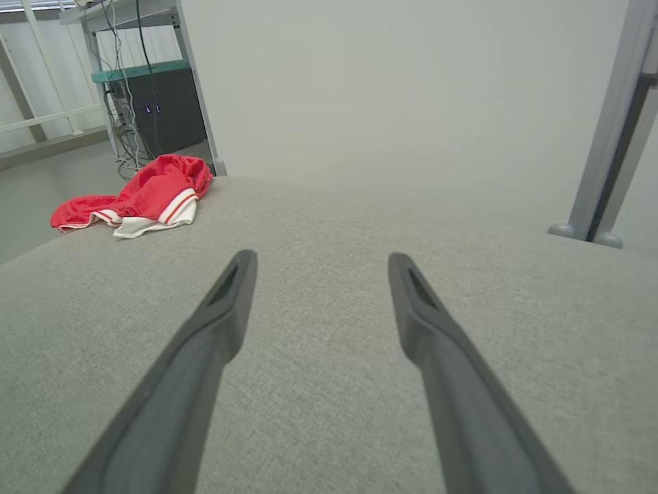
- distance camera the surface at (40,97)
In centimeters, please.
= 281
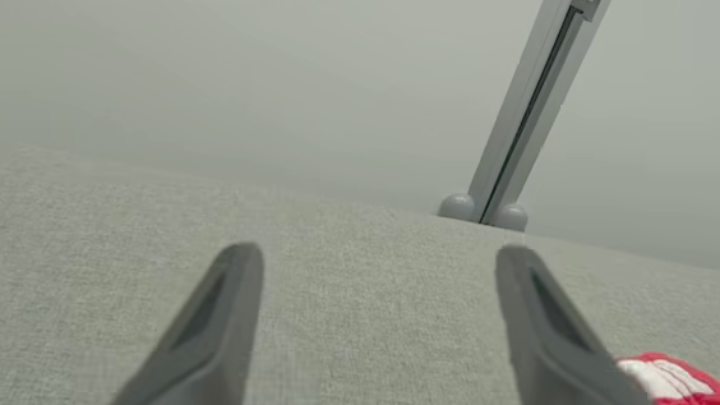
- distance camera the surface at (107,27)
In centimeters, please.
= 64
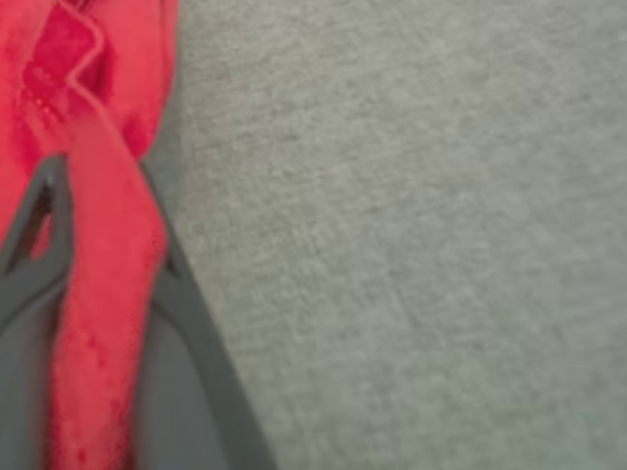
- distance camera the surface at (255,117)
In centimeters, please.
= 14
